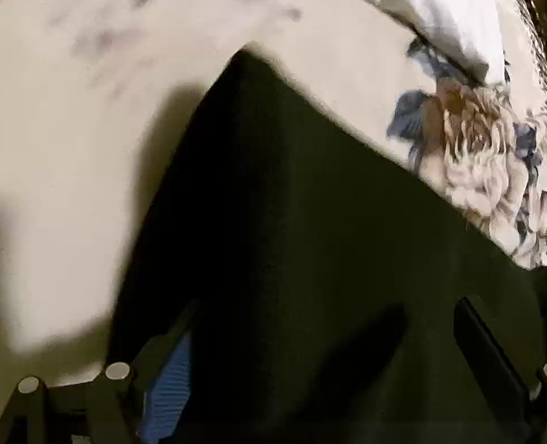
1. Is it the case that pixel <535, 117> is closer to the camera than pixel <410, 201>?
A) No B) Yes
A
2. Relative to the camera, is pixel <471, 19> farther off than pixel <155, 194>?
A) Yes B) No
A
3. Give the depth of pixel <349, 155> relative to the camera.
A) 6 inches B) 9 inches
A
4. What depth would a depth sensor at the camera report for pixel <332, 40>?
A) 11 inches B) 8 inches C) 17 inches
B
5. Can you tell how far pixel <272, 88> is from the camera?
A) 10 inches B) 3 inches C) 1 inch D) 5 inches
D
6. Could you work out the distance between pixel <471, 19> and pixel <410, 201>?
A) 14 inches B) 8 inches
B
